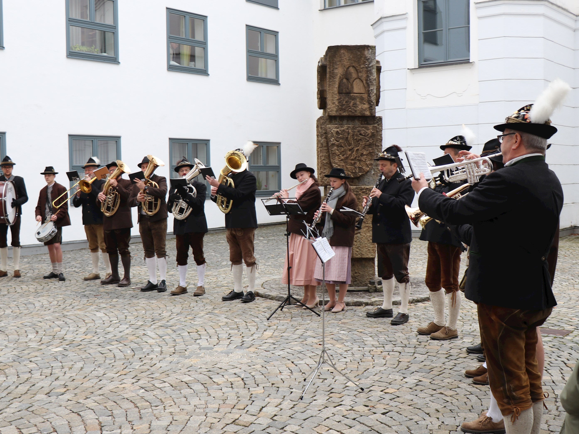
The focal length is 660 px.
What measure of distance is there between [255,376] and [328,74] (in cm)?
573

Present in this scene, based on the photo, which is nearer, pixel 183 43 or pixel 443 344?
pixel 443 344

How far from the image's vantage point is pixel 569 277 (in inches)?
437

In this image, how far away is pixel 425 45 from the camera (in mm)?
17207

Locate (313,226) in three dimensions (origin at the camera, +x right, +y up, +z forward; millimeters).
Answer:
(306, -119, 8485)

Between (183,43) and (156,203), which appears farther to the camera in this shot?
(183,43)

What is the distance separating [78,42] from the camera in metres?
16.5

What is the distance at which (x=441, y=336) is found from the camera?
7058mm

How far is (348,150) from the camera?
9804 mm

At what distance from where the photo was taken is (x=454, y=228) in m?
5.62

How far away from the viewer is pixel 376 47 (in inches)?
598

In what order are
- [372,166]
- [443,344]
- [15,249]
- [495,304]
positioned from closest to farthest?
[495,304] → [443,344] → [372,166] → [15,249]

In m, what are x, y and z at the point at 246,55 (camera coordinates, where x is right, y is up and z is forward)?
(-1.38, 5.12, 20.79)

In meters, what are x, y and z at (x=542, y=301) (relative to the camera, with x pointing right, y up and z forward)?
(1.40, -0.47, 3.67)

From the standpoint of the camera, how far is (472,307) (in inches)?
348

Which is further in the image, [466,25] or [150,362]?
[466,25]

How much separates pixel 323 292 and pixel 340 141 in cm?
425

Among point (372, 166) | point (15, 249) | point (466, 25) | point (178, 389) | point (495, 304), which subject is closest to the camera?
point (495, 304)

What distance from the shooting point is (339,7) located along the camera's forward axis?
22.4 metres

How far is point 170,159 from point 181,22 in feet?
13.2

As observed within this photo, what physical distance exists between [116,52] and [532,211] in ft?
50.8

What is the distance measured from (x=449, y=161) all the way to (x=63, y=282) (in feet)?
25.3

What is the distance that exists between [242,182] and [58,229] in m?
4.36
